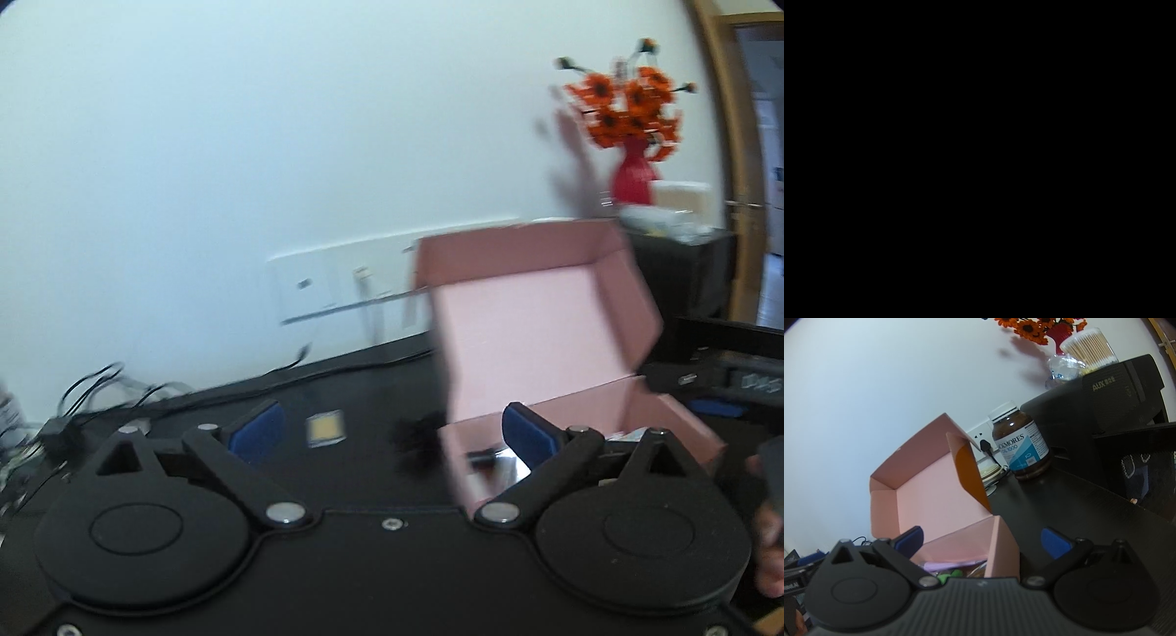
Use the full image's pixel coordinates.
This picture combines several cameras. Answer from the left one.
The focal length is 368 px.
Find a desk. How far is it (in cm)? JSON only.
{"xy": [363, 377], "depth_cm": 46.7}
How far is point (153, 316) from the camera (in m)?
0.45
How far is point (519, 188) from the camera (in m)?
0.60
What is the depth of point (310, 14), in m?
0.40
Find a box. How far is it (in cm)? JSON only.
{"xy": [548, 338], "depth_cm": 27.6}
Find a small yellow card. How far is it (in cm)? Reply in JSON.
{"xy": [326, 427], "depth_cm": 36.0}
